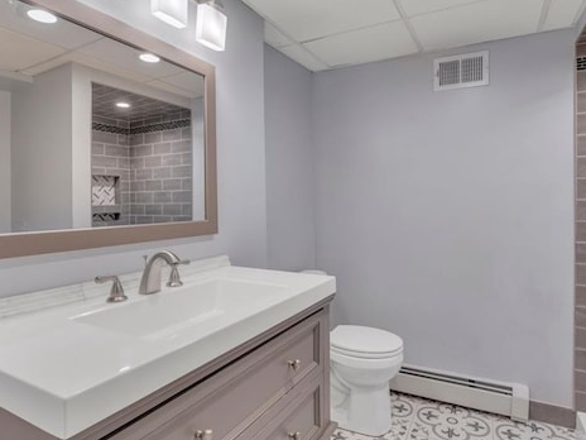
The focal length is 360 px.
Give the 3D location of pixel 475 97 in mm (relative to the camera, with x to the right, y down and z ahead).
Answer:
(1157, -771, 2232)

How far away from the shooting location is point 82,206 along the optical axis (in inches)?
45.4

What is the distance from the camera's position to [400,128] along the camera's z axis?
2472mm

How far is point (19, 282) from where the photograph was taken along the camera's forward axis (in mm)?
999

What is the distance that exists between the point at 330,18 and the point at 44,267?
5.77ft

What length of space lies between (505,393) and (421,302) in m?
0.69

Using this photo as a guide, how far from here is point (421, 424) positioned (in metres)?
2.09

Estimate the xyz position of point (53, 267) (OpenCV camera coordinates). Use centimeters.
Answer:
(-68, 13, 107)

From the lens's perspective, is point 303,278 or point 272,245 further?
point 272,245

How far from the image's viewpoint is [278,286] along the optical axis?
1.30 m

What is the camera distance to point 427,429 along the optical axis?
6.70 feet

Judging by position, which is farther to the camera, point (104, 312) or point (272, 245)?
point (272, 245)

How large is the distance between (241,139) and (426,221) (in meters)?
1.37

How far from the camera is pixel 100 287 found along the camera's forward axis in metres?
1.16

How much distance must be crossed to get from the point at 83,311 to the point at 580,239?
2.41 m

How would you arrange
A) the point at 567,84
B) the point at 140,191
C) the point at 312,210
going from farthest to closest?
the point at 312,210 → the point at 567,84 → the point at 140,191

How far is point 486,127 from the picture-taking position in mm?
2205

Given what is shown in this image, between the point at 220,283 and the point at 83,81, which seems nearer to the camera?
the point at 83,81

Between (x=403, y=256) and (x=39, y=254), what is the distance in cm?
208

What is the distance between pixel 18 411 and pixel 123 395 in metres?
0.16

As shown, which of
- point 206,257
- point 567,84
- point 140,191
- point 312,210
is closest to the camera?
point 140,191

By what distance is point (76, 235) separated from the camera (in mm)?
1116

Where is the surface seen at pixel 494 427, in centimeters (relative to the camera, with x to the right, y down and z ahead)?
(114, 118, 204)
